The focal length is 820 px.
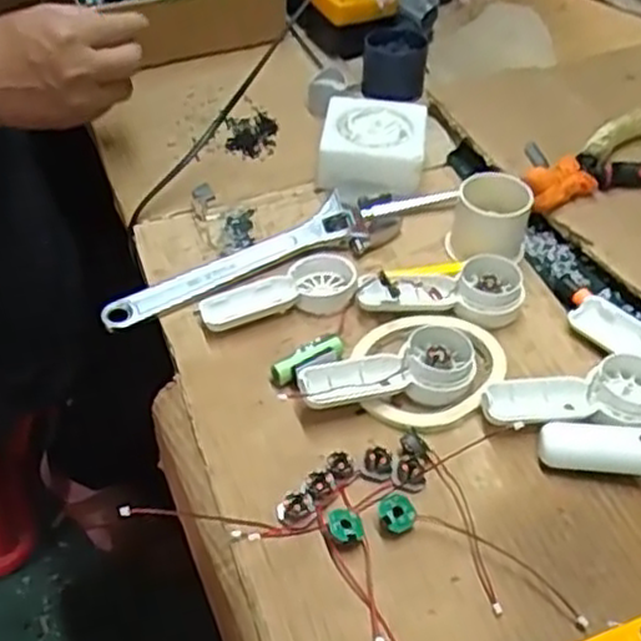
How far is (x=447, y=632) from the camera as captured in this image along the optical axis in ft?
1.369

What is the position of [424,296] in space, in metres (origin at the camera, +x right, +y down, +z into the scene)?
(0.071, -0.016, 0.572)

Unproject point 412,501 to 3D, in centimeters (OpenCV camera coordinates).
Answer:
(5.2, 10.3, 46.5)

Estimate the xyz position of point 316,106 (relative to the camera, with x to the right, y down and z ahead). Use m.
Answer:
(-0.005, -0.189, 0.741)

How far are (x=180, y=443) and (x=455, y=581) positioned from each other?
7.22 inches

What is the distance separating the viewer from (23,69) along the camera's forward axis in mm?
595

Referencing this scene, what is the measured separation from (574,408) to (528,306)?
100 mm

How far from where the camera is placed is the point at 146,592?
1.137 meters

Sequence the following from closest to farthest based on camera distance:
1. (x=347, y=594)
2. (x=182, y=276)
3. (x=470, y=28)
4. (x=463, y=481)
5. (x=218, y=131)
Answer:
(x=347, y=594), (x=463, y=481), (x=182, y=276), (x=218, y=131), (x=470, y=28)

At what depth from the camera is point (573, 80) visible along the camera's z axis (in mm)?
771

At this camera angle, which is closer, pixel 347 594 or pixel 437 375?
pixel 347 594

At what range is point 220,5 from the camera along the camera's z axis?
0.801 m

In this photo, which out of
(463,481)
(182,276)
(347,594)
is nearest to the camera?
(347,594)

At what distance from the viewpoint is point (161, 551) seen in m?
1.174

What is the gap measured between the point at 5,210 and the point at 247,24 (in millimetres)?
295

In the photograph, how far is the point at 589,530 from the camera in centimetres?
46.3

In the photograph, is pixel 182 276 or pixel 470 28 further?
pixel 470 28

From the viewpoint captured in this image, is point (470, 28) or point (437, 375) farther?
point (470, 28)

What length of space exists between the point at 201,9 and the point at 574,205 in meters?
0.396

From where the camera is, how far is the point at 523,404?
0.508 m

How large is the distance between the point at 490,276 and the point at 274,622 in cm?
27.9

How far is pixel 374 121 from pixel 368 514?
34.7cm

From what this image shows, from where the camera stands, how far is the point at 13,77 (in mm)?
602
